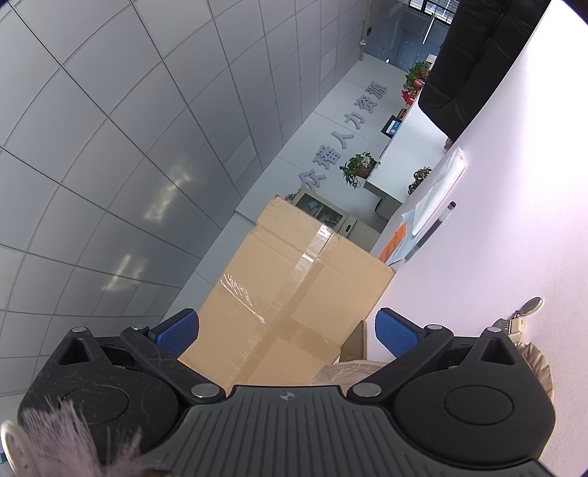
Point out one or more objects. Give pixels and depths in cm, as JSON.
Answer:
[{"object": "cardboard box", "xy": [294, 294], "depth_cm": 50.9}]

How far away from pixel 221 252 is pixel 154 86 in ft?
9.89

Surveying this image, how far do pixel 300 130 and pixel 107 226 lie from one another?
3716 millimetres

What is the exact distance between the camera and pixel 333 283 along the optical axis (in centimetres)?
50.0

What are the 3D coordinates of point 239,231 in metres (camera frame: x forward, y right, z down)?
(4.454, -0.738, -0.214)

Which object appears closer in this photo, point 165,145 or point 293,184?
point 165,145

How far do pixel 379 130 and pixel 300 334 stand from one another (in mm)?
5006

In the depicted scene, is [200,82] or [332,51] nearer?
[200,82]

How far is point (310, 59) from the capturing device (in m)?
3.47

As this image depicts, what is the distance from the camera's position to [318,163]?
4546 mm

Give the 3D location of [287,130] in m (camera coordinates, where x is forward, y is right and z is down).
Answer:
(4.387, 0.044, -1.944)

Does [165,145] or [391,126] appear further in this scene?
[391,126]

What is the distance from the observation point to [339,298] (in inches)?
19.50

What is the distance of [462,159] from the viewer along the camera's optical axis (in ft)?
1.12

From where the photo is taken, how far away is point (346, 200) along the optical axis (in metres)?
4.35

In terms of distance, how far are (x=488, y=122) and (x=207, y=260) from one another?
174.95 inches

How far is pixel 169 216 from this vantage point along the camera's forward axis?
3015 mm

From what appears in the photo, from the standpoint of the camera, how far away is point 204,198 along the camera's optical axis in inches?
136.87
